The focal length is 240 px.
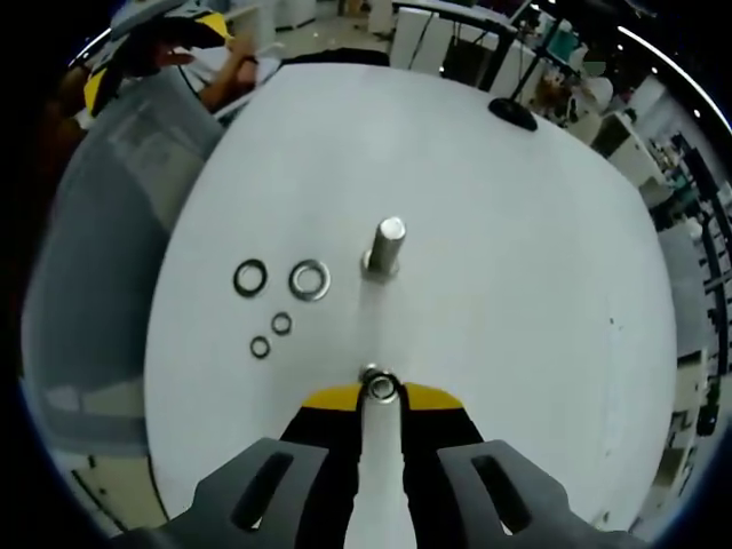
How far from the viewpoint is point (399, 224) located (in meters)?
0.150

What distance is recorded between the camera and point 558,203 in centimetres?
27.5

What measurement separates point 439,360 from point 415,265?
0.086 m

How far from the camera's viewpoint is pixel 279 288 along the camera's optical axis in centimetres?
19.5

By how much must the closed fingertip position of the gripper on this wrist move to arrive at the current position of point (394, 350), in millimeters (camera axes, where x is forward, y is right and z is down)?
(64, 12, -4)

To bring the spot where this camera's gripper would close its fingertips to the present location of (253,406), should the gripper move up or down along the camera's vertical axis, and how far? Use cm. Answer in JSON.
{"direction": "down", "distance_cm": 4.3}

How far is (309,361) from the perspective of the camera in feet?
0.588

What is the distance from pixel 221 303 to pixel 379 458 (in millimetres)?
189

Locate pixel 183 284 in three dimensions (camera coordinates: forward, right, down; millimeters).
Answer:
(184, -188, 5)

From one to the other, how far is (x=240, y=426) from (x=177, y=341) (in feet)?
0.322

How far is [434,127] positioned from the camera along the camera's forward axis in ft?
0.941

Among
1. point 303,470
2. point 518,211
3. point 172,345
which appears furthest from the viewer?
point 518,211

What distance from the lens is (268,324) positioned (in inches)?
7.27

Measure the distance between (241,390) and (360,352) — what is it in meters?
0.107

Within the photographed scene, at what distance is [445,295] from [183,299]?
0.816 ft

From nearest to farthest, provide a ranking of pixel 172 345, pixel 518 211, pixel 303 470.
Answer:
pixel 303 470 < pixel 172 345 < pixel 518 211

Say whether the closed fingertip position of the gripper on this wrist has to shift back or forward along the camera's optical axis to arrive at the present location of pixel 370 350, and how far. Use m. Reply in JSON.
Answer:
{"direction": "forward", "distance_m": 0.062}

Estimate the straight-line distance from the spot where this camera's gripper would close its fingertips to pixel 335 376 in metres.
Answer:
0.065

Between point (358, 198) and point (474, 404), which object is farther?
point (358, 198)

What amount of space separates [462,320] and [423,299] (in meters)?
0.041

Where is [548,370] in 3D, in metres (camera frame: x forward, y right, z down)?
(0.195, 0.184, 0.097)

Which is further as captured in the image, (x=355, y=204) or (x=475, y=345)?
(x=355, y=204)

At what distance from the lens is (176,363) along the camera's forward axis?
6.31 inches

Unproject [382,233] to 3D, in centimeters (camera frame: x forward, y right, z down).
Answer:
(14.8, 0.5, -2.8)

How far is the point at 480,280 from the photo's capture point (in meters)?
0.217

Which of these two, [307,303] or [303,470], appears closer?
[303,470]

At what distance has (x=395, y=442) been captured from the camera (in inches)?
6.49
